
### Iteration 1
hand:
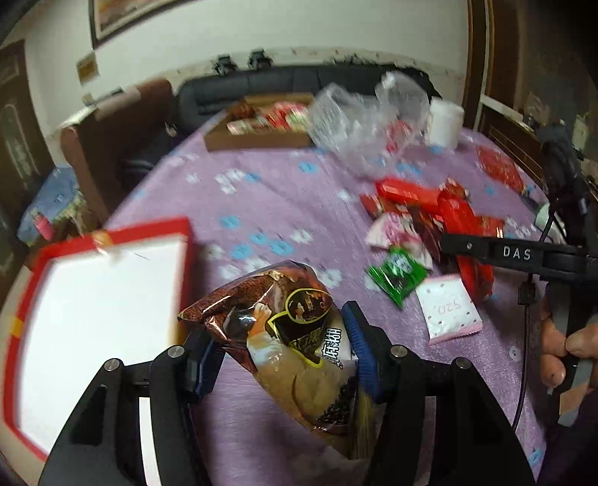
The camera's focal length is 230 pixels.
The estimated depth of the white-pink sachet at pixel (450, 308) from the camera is 6.8 in.
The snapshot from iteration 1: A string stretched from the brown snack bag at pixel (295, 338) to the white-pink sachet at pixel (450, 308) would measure 6.4 in.

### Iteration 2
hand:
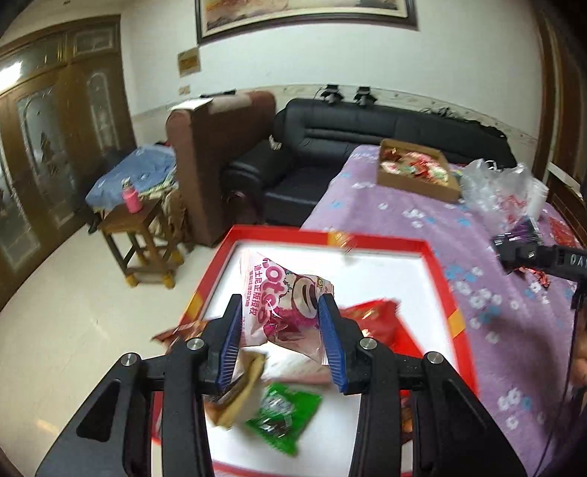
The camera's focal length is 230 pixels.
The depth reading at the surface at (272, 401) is 5.5 in.
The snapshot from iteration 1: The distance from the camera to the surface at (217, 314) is 3.7 in.

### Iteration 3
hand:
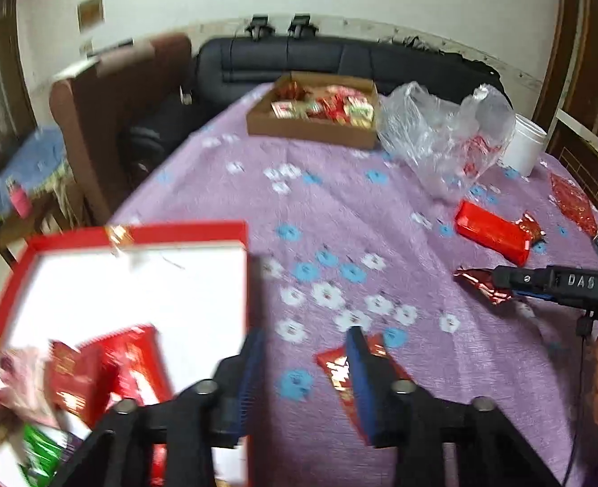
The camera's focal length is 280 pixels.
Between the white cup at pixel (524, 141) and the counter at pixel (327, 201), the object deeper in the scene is the white cup.
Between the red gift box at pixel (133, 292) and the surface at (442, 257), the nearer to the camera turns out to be the red gift box at pixel (133, 292).

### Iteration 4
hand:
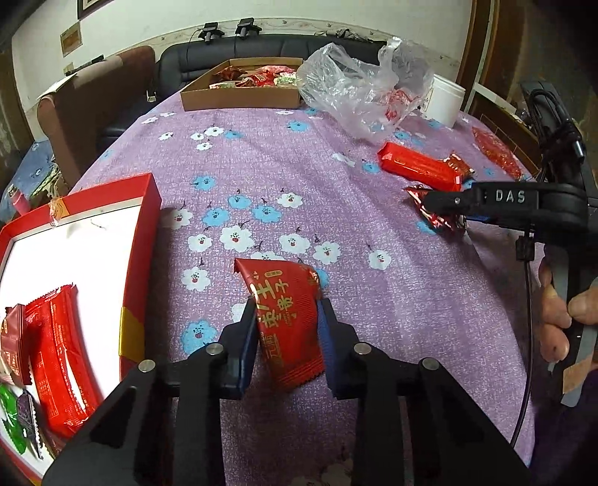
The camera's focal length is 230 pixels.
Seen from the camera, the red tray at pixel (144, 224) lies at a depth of 5.2 in.
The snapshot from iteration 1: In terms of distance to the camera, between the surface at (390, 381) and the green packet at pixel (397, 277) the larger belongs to the green packet at pixel (397, 277).
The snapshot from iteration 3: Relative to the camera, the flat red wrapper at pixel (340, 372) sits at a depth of 6.7 in.
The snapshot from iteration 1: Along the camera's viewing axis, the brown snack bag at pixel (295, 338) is 3.5 in out.
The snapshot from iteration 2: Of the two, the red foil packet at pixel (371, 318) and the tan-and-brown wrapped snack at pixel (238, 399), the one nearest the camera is the tan-and-brown wrapped snack.
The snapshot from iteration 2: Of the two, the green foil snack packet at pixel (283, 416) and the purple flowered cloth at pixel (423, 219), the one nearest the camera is the green foil snack packet.
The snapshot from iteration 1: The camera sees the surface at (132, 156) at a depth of 39.8 in.
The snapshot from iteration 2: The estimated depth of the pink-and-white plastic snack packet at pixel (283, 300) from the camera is 4.6 in.
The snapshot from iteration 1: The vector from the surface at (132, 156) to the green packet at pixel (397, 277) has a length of 55.7 in.
